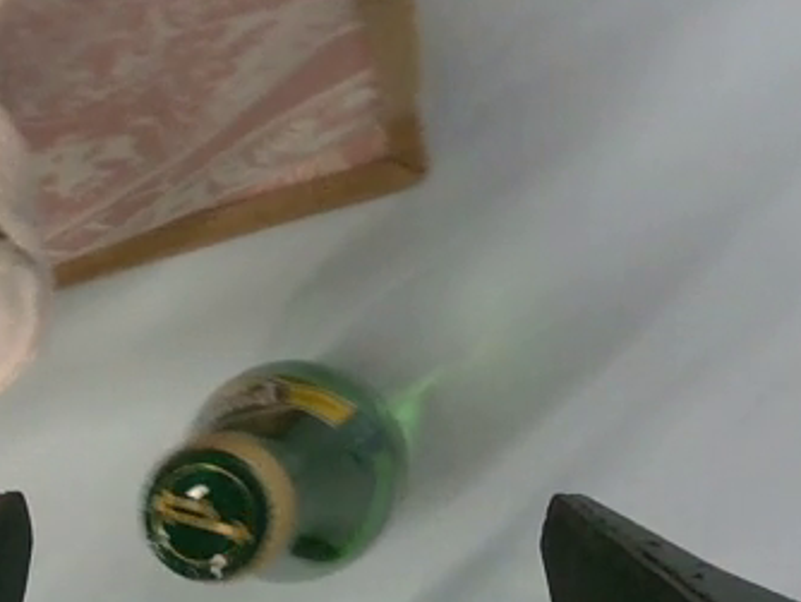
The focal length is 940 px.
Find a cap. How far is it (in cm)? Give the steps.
Position in the image: (219, 507)
Edges: (145, 506), (296, 506)
Span in the image = 296 − 145 = 151 px
True span ≈ 2.9 cm
Depth = focal length × true span / span in the image = 940 × 2.9 / 151 = 18.1 cm
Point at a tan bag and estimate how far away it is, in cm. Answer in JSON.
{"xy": [181, 75], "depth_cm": 17.5}
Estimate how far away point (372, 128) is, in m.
0.313
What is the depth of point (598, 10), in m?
0.341
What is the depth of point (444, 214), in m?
0.350
